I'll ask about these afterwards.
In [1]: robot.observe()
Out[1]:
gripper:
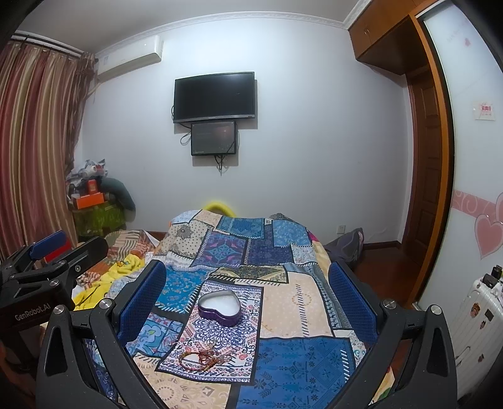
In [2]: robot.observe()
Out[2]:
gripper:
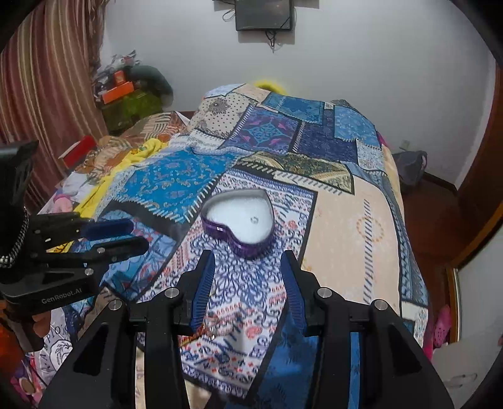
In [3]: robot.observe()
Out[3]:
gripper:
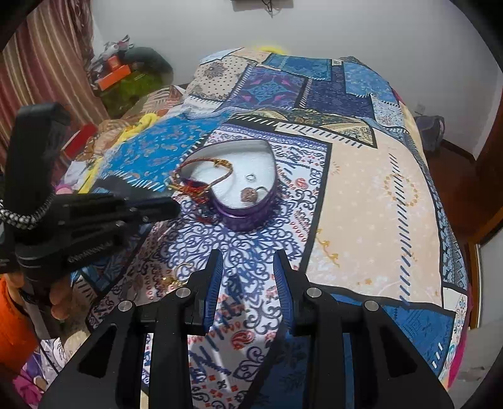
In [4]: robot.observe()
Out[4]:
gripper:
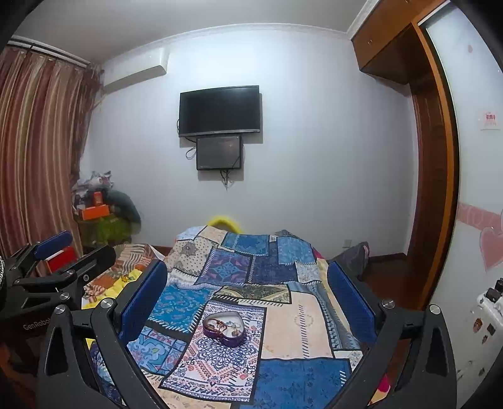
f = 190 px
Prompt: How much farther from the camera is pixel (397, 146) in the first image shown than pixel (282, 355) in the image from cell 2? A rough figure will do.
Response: 1.3 m

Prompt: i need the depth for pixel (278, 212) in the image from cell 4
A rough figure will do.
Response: 1.7 m

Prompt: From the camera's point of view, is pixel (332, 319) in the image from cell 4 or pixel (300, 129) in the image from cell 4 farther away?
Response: pixel (300, 129) in the image from cell 4

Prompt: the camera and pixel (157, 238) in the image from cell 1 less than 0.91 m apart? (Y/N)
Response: N

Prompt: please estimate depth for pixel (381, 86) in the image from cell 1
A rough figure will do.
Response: 1.3 m

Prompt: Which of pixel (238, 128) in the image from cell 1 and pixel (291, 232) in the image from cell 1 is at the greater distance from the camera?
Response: pixel (238, 128) in the image from cell 1

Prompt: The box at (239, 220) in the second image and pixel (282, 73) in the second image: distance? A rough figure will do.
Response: 1.4 m

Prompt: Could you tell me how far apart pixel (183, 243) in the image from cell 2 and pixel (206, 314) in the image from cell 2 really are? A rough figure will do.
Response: 0.1 m

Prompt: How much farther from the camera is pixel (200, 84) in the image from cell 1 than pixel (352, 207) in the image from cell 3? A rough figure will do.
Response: 1.2 m

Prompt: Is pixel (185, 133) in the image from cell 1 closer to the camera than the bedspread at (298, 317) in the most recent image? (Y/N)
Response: N

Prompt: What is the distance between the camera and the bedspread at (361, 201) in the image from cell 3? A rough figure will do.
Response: 0.2 m

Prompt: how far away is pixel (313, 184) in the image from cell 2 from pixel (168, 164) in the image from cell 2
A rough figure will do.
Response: 0.3 m

